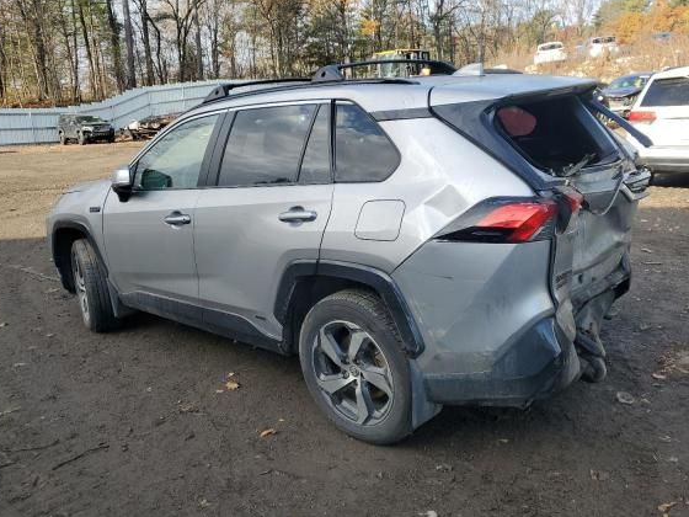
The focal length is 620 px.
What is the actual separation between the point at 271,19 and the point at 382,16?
32.8 feet

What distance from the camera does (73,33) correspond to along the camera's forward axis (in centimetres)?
4562

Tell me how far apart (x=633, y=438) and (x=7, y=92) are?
51.1m

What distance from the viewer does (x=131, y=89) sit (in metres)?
34.5

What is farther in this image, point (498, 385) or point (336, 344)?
point (336, 344)

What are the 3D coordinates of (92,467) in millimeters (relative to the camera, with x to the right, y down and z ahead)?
(-1241, 1030, 3074)

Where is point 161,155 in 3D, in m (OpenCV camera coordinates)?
(-1.24, -0.70, 4.22)

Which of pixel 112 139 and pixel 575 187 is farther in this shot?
pixel 112 139

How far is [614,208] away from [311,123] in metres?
1.71

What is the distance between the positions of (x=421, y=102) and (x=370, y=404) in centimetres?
148

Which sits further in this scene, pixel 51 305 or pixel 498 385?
pixel 51 305

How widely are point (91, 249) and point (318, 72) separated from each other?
245 centimetres

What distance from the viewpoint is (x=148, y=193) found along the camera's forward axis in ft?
13.7

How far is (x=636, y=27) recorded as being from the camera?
55081 millimetres

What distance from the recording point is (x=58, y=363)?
14.4 ft

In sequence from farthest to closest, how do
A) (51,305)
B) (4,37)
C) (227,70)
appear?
(227,70)
(4,37)
(51,305)

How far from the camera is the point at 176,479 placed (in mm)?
2937

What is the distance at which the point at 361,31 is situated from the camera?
51.1 meters

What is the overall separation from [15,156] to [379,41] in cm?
3588

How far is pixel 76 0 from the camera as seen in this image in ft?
149

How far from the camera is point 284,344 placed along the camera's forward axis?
340 cm

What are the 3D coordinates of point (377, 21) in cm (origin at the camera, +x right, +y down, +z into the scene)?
(276, -1996, 5174)

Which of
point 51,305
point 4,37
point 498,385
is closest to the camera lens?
point 498,385
